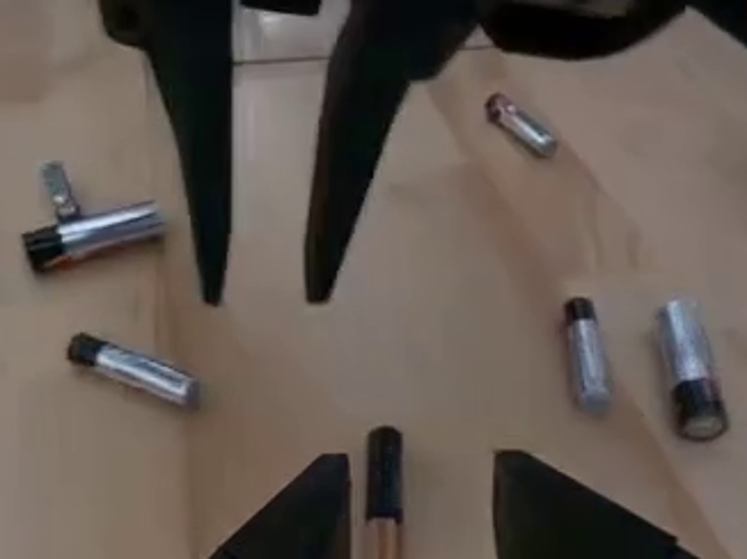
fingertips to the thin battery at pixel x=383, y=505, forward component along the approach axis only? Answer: 3.0 inches.
